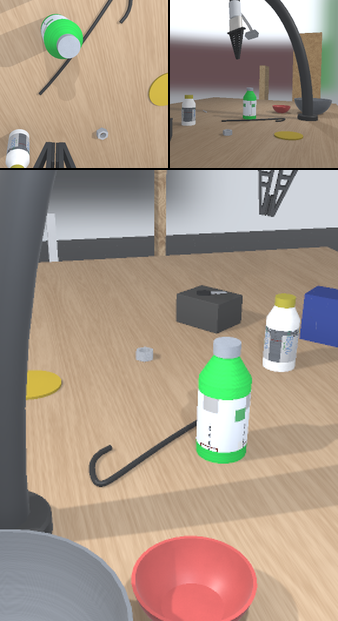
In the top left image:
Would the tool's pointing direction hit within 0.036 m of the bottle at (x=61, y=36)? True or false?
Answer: False.
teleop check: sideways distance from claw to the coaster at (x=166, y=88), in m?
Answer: Right 0.261 m.
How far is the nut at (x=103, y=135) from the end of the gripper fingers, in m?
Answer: 0.371 m.
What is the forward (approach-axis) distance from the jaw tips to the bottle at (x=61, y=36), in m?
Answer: 0.133 m.
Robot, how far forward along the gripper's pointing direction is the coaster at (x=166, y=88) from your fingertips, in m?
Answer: 0.302 m.
